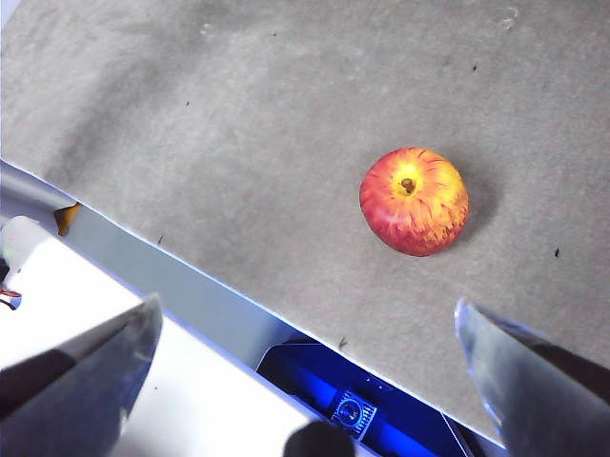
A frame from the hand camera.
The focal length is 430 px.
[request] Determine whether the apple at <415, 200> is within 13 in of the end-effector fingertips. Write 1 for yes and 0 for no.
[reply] 1
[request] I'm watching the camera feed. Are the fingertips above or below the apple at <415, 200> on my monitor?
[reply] below
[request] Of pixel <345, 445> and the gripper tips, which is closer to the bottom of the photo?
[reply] pixel <345, 445>
